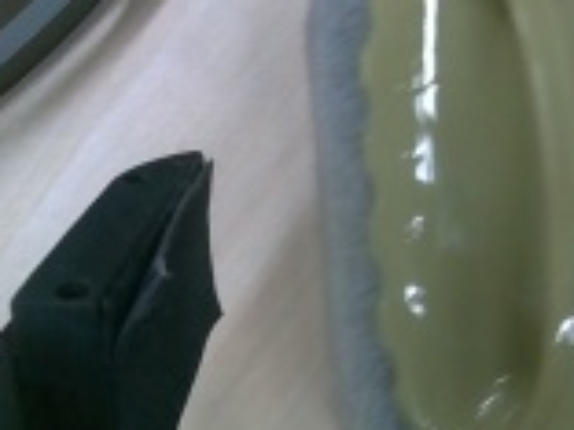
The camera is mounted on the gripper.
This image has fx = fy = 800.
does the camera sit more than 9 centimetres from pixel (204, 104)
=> yes
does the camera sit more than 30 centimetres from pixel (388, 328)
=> no
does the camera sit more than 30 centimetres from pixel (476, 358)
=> no
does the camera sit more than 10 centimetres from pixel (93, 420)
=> no
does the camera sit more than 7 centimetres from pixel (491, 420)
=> yes
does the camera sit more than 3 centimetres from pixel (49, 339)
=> yes
